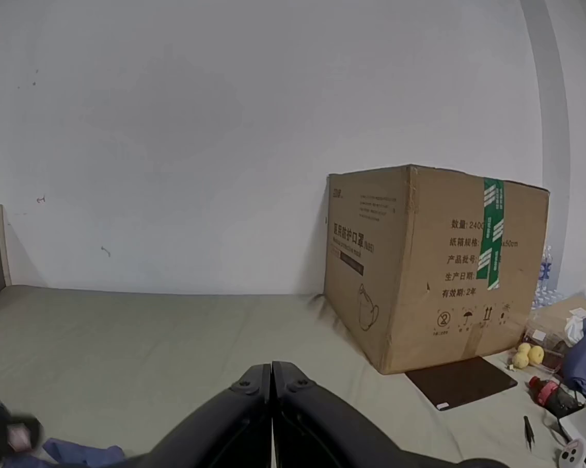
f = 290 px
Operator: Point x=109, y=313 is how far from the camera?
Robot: about 862 millimetres
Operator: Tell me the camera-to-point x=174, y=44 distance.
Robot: about 973 millimetres
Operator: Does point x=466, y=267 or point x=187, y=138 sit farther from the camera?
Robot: point x=187, y=138
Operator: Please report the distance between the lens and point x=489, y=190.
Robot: about 621 millimetres
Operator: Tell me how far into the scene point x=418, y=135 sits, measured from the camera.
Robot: about 1183 millimetres
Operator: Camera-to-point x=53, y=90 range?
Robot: about 901 millimetres
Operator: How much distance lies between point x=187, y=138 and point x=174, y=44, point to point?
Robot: about 423 millimetres
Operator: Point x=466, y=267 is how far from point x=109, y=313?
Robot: about 1097 millimetres
